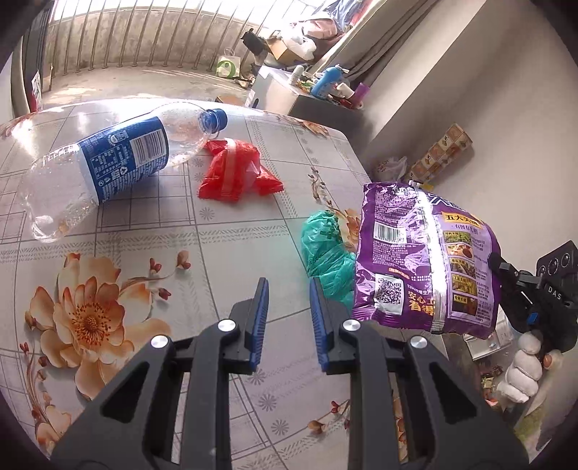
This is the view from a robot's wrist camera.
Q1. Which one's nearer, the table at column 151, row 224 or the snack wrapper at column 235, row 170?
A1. the table

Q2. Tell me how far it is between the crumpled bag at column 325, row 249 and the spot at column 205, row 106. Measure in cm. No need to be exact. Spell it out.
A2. twenty-nine centimetres

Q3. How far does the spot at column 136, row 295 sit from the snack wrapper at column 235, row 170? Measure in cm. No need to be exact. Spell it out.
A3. sixteen centimetres

